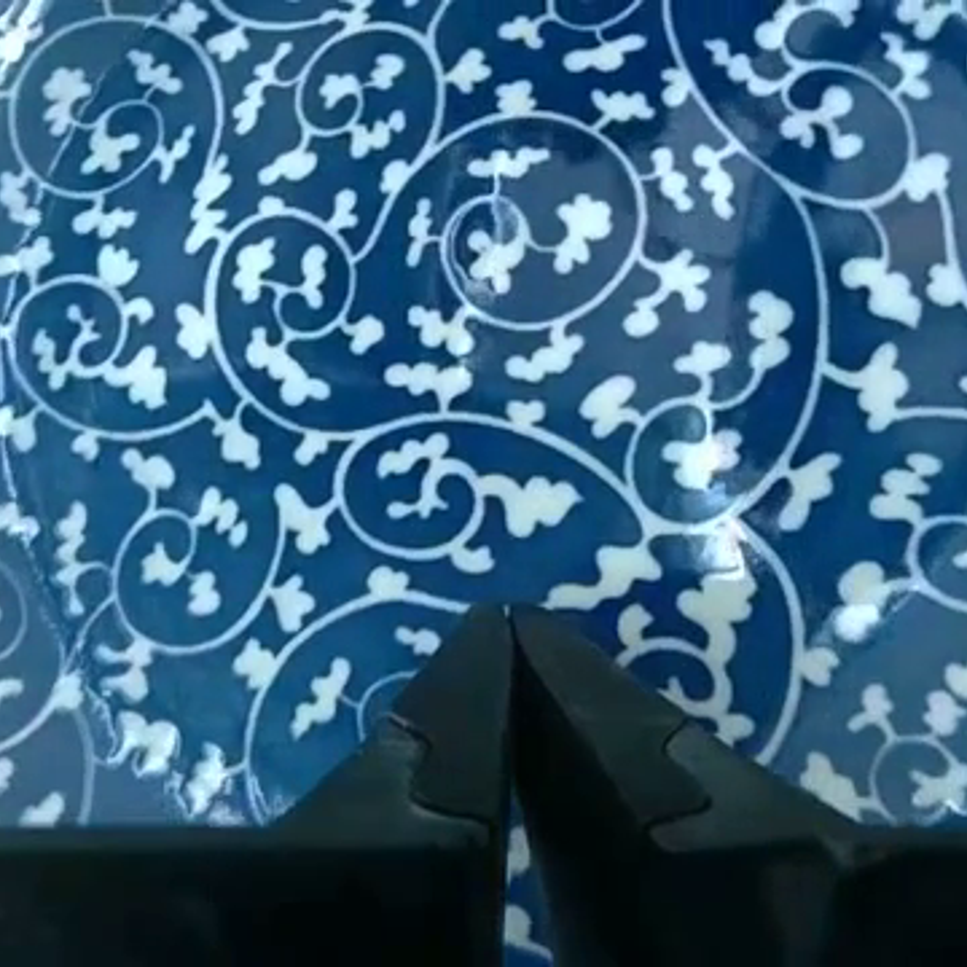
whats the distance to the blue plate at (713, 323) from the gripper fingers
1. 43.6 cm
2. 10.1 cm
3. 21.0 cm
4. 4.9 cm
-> 4
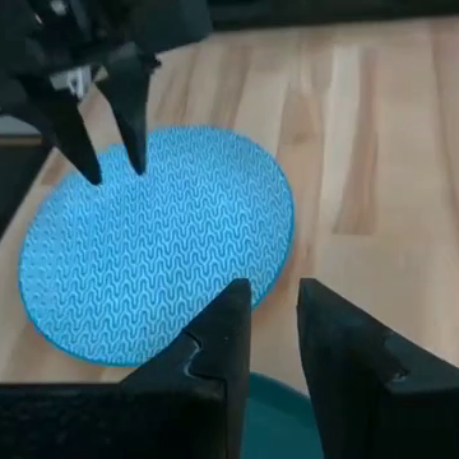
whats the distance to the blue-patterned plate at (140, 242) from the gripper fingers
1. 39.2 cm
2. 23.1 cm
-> 2
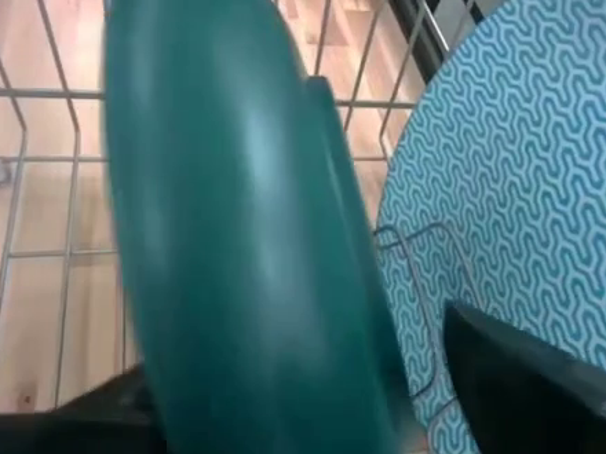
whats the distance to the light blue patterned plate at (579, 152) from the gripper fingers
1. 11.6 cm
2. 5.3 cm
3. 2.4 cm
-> 1
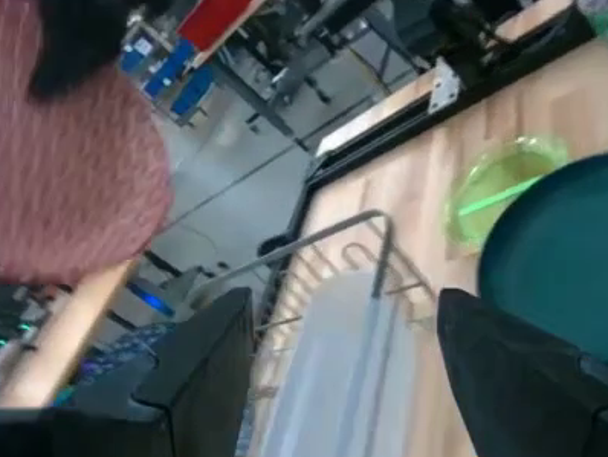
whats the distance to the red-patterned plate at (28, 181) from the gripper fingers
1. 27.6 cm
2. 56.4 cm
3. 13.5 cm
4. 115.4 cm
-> 1
